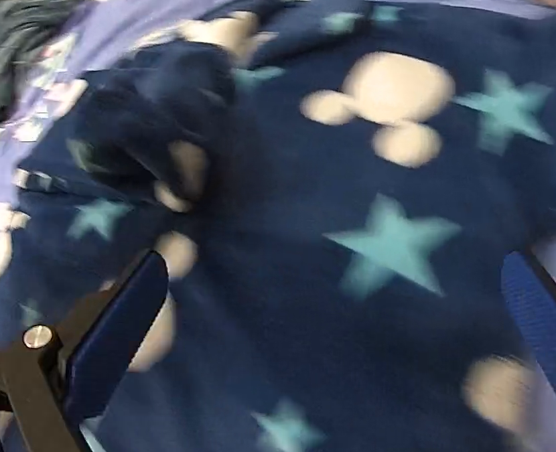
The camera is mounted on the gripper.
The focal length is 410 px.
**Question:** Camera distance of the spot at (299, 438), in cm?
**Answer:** 15.5 cm

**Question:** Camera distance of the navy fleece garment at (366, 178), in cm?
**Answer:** 20.9 cm

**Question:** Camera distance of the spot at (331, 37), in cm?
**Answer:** 26.7 cm

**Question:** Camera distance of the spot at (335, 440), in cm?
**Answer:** 14.9 cm

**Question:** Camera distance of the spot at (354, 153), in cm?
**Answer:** 22.0 cm

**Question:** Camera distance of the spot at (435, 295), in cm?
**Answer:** 16.2 cm

